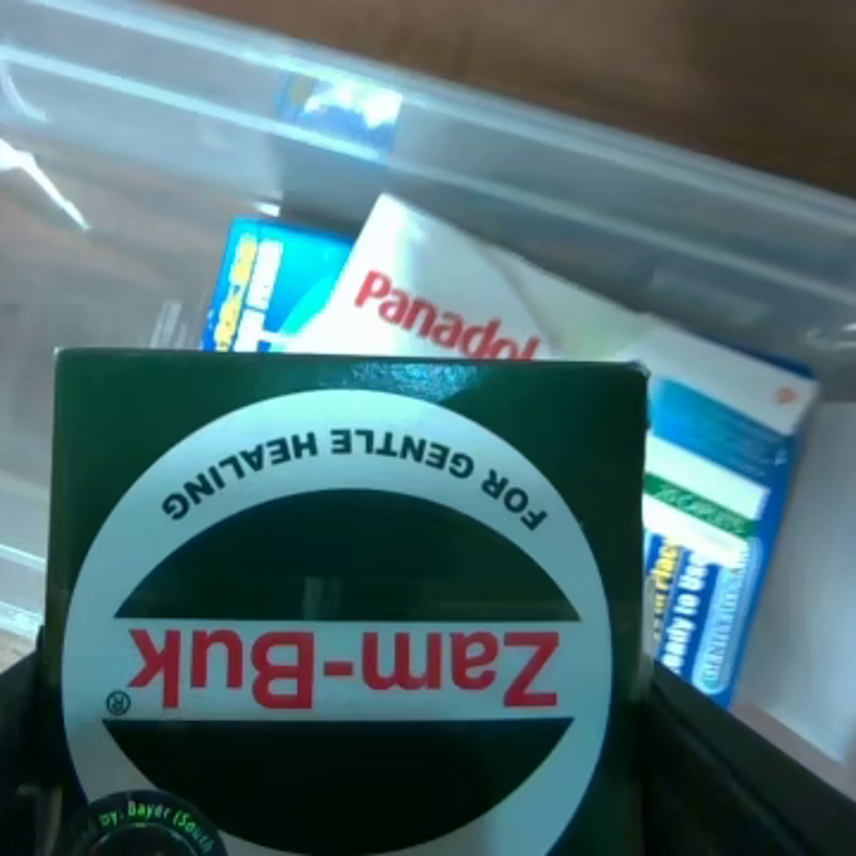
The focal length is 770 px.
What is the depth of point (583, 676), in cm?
8.0
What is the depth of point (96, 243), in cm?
26.2
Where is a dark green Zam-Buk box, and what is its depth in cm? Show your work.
Location: (341, 678)
Endpoints: (48, 600), (640, 614)
Span in the image = √((640 - 48)² + (614 - 600)²) = 592 px
Physical span ≈ 6.2 cm
Depth = focal length × physical span / span in the image = 770 × 6.2 / 592 = 8.1 cm
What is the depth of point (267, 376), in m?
0.081
